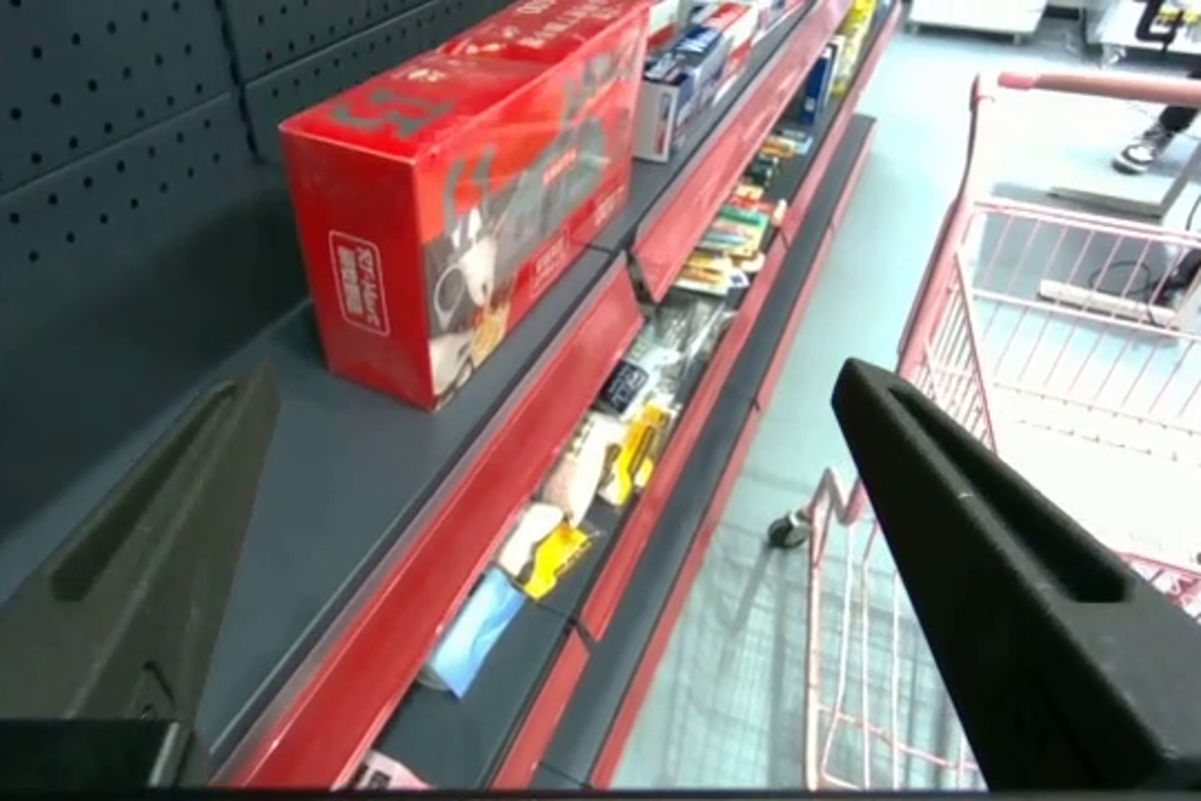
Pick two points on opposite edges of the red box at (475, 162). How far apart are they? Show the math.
True size ≈ 13.3 cm
Endpoints: (422, 57), (542, 295)
Size in the image = √((542 − 422)² + (295 − 57)²) = 267 px
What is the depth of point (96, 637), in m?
0.075
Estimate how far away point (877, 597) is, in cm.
131.4
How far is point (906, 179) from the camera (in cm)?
248.7
